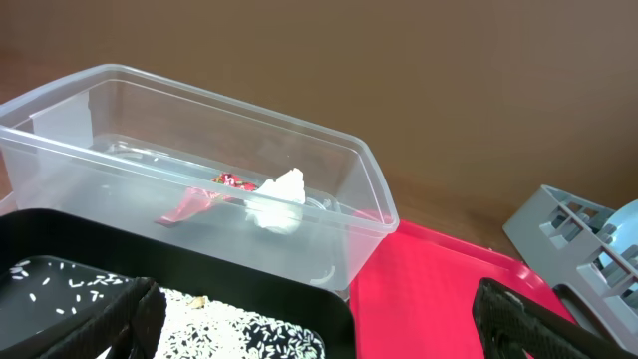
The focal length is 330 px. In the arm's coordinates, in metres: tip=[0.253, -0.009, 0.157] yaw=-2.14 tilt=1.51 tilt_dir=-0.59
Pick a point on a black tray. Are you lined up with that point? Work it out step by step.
Black tray: pixel (47, 235)
Where the gripper would land, going straight down: below the picture
Offset right in the picture ~ -0.170 m
Offset up in the picture ~ 0.129 m
Picture right, in the arm's axes = (cos(yaw), sin(yaw)) = (cos(-2.14), sin(-2.14)) = (-0.539, -0.842)
Picture up, in the arm's axes = (-sin(yaw), cos(yaw)) = (0.842, -0.539)
Move = offset right * picture right + offset up * picture up = -0.170 * (-0.539, -0.842) + 0.129 * (0.842, -0.539) = (0.200, 0.074) m
Target = tip + move = (0.253, -0.009) + (0.200, 0.074) = (0.453, 0.065) m
Distance to move = sqrt(0.200**2 + 0.074**2) = 0.213 m
Lined up (within 0.02 m)? 0.213 >= 0.02, so no
